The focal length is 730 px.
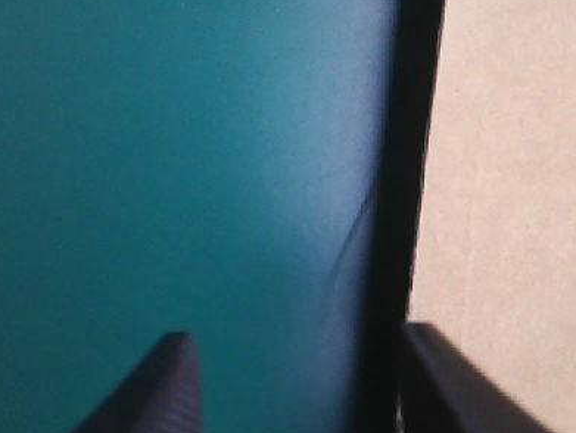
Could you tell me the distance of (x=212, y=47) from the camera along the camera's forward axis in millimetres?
241

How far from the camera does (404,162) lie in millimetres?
247

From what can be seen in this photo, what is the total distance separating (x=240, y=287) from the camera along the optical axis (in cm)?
24.5

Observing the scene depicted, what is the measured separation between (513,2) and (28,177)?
0.552ft

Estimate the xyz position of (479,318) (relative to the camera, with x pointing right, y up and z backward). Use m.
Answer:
(0.062, -0.033, -0.238)

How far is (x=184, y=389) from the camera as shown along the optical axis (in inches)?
4.15

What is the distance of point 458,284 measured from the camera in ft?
0.76

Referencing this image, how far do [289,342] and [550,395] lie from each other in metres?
0.09

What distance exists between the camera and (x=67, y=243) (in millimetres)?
239

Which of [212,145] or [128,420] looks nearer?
[128,420]

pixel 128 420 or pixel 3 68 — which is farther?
pixel 3 68

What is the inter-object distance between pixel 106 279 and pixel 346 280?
0.08 metres

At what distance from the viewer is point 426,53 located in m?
0.25

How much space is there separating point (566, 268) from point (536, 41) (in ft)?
0.26

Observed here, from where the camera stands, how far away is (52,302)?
0.24m

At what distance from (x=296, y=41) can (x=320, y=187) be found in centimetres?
5.0

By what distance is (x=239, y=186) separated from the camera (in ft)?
0.80

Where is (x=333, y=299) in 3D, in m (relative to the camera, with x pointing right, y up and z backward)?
(0.016, -0.028, -0.248)

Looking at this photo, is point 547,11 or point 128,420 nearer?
point 128,420

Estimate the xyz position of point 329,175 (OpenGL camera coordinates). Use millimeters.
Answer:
(14, 14, -246)
